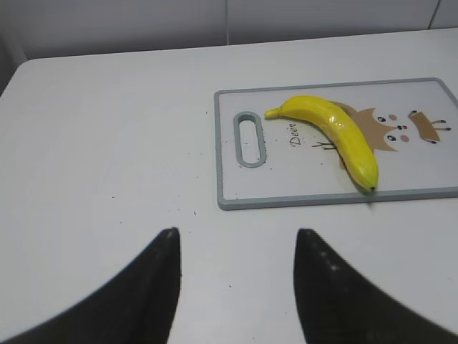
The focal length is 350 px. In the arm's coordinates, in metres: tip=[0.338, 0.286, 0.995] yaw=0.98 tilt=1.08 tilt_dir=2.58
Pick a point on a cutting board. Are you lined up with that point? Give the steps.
Cutting board: at (300, 201)
Going straight down, the gripper lands: below the picture
Error right in the picture ≈ 0.068 m
Error up in the picture ≈ 0.173 m
Picture right, in the arm's axes = (cos(yaw), sin(yaw)) = (cos(0.98), sin(0.98)) = (0.557, 0.830)
Picture up, in the arm's axes = (-sin(yaw), cos(yaw)) = (-0.830, 0.557)
Move = error right × picture right + error up × picture up = 0.068 × (0.557, 0.830) + 0.173 × (-0.830, 0.557) = (-0.106, 0.153) m
New position = tip + move = (0.338, 0.286) + (-0.106, 0.153) = (0.232, 0.439) m
Distance to move = √((-0.106)² + 0.153²) = 0.186 m
Lined up (within 0.02 m)? 0.186 ≥ 0.02, so no
